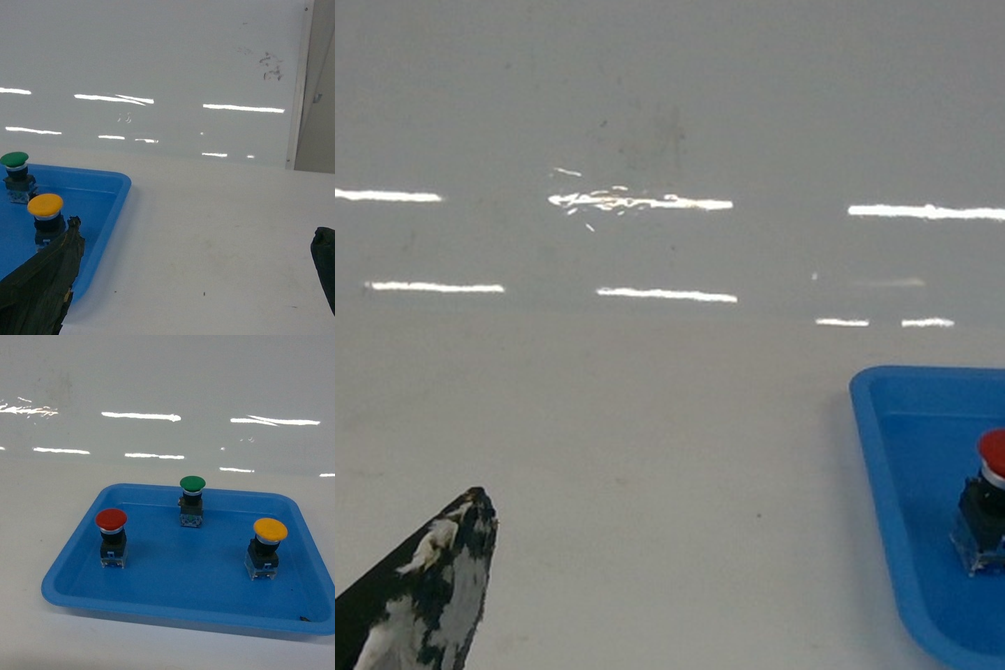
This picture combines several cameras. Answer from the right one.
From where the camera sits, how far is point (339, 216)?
695mm

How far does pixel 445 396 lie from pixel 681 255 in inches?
10.23

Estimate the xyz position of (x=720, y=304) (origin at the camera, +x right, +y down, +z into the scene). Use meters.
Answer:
(0.049, -0.030, 0.664)

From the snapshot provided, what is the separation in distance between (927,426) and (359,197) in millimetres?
578

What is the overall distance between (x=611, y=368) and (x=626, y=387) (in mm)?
35

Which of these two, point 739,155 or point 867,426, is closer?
point 867,426

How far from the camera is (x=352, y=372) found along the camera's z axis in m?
0.57

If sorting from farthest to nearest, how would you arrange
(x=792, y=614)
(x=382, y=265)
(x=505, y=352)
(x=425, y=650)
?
(x=382, y=265), (x=505, y=352), (x=792, y=614), (x=425, y=650)

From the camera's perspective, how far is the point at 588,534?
15.64 inches

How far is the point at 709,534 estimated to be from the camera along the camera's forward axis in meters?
0.39

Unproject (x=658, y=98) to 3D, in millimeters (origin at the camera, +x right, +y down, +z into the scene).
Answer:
(-11, -228, 654)

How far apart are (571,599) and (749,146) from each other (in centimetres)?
45.3

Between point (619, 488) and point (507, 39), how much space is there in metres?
0.47

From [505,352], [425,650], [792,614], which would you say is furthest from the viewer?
[505,352]

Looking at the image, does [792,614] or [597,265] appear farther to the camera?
[597,265]

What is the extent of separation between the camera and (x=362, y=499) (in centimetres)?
43.4

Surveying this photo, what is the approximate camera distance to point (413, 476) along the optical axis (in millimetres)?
452

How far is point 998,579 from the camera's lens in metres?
0.34

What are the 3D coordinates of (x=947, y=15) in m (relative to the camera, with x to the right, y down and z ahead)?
(0.258, -0.298, 0.611)

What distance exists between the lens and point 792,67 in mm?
633

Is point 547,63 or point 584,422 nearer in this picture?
point 584,422

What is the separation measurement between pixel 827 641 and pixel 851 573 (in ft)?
0.16

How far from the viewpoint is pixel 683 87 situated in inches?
25.56
